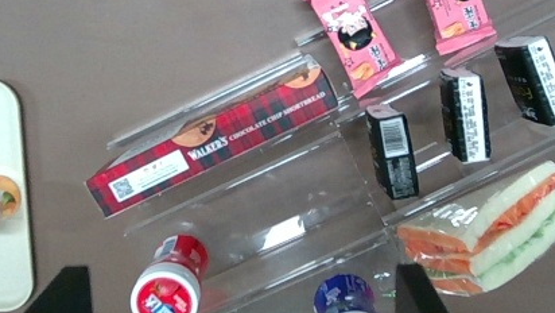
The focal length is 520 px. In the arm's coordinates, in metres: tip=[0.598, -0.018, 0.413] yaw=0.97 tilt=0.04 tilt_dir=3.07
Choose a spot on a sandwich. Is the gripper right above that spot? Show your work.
Sandwich: at (477, 242)
Spot straight below the gripper: (279, 119)
Offset right in the image ≈ 0.135 m
Offset up in the image ≈ -0.068 m
Image right, in the arm's axes = (cos(yaw), sin(yaw)) = (cos(0.97), sin(0.97)) = (0.565, 0.825)
Image up, in the arm's axes = (-sin(yaw), cos(yaw)) = (-0.825, 0.565)
Move = offset right × image right + offset up × image up = 0.135 × (0.565, 0.825) + (-0.068) × (-0.825, 0.565) = (0.132, 0.073) m
Goal = tip + move = (0.598, -0.018) + (0.132, 0.073) = (0.730, 0.055) m
Length of the move = √(0.132² + 0.073²) = 0.151 m
Lined up (within 0.02 m)? 0.151 ≥ 0.02, so no
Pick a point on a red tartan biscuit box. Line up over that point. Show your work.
Red tartan biscuit box: at (294, 100)
Spot straight below the gripper: (279, 119)
Offset right in the image ≈ 0.013 m
Offset up in the image ≈ 0.017 m
Image right, in the arm's axes = (cos(yaw), sin(yaw)) = (cos(0.97), sin(0.97)) = (0.565, 0.825)
Image up, in the arm's axes = (-sin(yaw), cos(yaw)) = (-0.825, 0.565)
Move = offset right × image right + offset up × image up = 0.013 × (0.565, 0.825) + 0.017 × (-0.825, 0.565) = (-0.007, 0.020) m
Goal = tip + move = (0.598, -0.018) + (-0.007, 0.020) = (0.591, 0.002) m
Length of the move = √((-0.007)² + 0.020²) = 0.021 m
Already lined up (within 0.02 m)? 0.021 ≥ 0.02, so no
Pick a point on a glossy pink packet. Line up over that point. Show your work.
Glossy pink packet: at (461, 22)
Spot straight below the gripper: (279, 119)
Offset right in the image ≈ 0.173 m
Offset up in the image ≈ 0.085 m
Image right, in the arm's axes = (cos(yaw), sin(yaw)) = (cos(0.97), sin(0.97)) = (0.565, 0.825)
Image up, in the arm's axes = (-sin(yaw), cos(yaw)) = (-0.825, 0.565)
Move = offset right × image right + offset up × image up = 0.173 × (0.565, 0.825) + 0.085 × (-0.825, 0.565) = (0.028, 0.191) m
Goal = tip + move = (0.598, -0.018) + (0.028, 0.191) = (0.626, 0.173) m
Length of the move = √(0.028² + 0.191²) = 0.193 m
Already lined up (within 0.02 m)? 0.193 ≥ 0.02, so no
